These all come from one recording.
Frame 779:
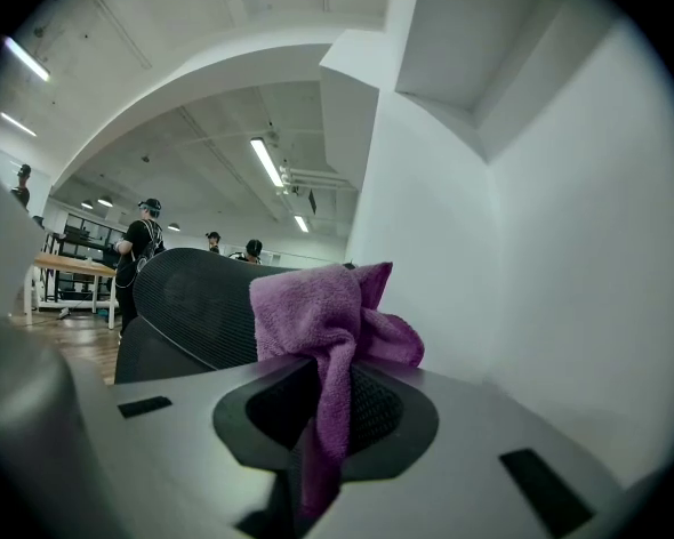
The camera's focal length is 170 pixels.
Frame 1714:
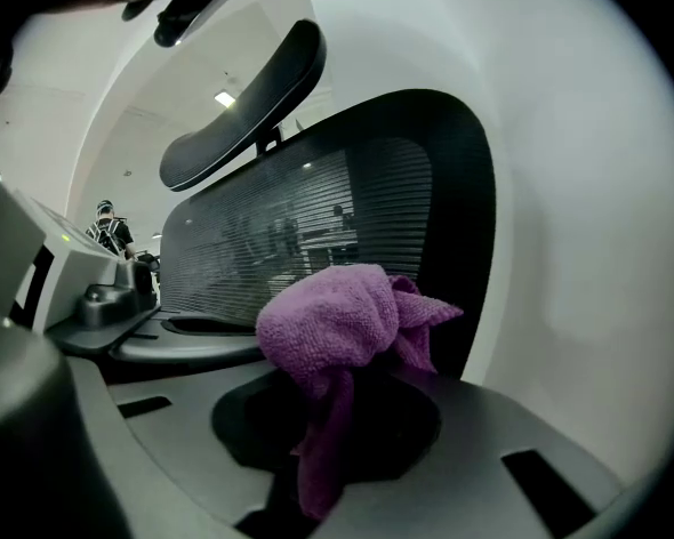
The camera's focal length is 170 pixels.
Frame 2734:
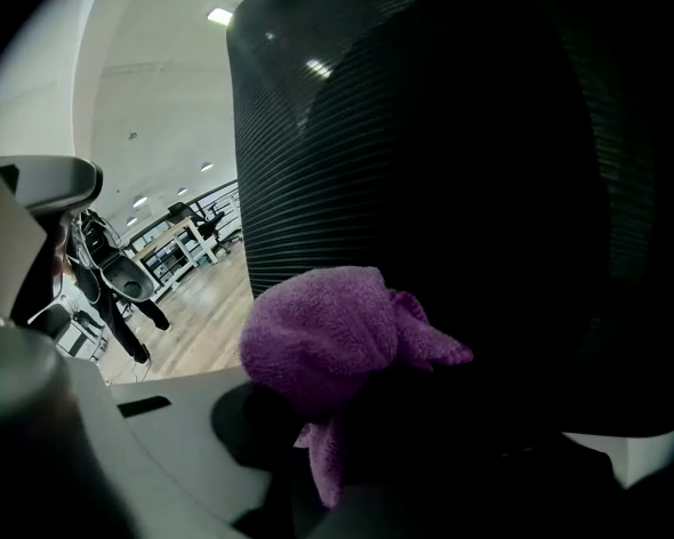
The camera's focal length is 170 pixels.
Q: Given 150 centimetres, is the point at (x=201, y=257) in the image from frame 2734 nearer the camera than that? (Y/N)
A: N.
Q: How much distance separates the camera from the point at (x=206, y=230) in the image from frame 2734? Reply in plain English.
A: 235.4 centimetres.
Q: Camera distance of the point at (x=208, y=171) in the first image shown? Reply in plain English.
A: Approximately 303.3 centimetres.
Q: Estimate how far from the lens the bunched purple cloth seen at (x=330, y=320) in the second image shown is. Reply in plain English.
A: Maybe 7.9 centimetres.
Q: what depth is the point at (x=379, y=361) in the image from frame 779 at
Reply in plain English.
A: 9.1 centimetres from the camera.
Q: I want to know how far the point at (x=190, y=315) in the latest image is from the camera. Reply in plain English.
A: Roughly 134.0 centimetres.
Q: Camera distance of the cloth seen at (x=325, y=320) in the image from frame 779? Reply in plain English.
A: Somewhere near 9.5 centimetres.
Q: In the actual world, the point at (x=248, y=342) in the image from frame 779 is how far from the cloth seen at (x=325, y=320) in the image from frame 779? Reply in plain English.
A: roughly 14.6 centimetres
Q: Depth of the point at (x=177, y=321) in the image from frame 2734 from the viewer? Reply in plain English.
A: Around 133.5 centimetres.
